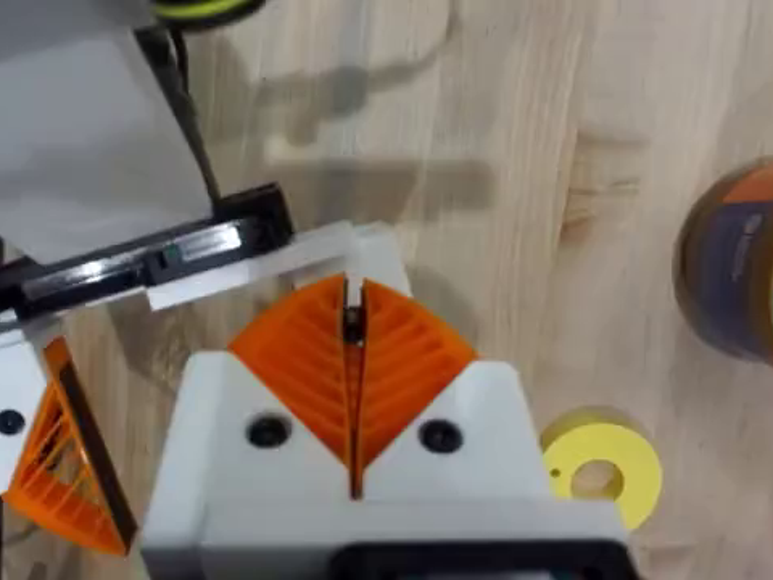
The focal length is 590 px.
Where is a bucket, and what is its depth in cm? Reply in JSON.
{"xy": [746, 215], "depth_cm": 32.8}
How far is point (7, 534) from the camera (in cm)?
41.8
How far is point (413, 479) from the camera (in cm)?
12.5
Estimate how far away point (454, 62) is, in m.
0.367
